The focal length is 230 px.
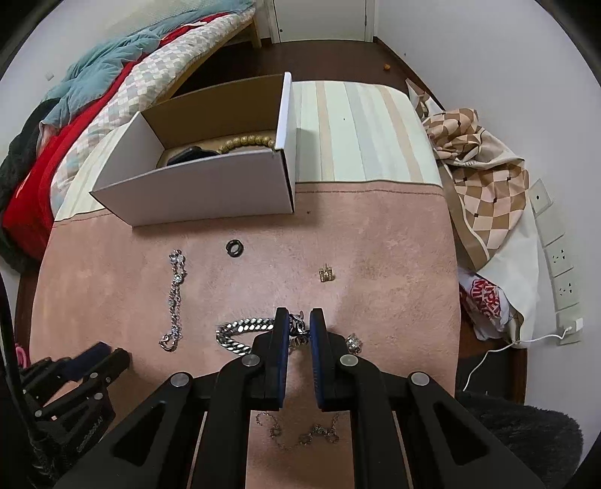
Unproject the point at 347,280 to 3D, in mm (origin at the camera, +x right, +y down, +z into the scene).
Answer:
(35, 18, 163)

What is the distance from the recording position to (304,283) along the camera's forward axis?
165 mm

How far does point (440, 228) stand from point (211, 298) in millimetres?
197

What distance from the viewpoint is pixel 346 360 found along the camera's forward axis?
0.242 feet

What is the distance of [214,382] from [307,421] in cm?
10.0

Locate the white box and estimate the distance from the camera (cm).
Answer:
(210, 192), 15.8 cm

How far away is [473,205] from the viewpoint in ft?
1.50

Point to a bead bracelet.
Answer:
(246, 143)

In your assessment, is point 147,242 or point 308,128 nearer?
point 147,242

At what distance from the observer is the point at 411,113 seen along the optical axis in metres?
0.22

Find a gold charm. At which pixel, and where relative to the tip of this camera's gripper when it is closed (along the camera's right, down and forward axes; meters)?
[326,274], offset (0.019, -0.023, 0.037)

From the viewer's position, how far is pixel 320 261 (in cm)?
17.0

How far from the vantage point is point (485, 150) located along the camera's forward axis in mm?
450

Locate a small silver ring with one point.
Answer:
(354,342)

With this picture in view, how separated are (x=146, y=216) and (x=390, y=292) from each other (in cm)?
22.2

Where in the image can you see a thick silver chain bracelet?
[240,331]

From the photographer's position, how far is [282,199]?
6.70 inches

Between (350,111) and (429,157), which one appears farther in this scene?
(350,111)

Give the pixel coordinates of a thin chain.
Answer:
[305, 440]

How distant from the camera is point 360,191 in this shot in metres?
0.19

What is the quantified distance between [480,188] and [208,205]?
646 mm

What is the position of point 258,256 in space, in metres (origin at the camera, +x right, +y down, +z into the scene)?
(-0.031, 0.001, 0.176)

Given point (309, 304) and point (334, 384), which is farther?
point (309, 304)
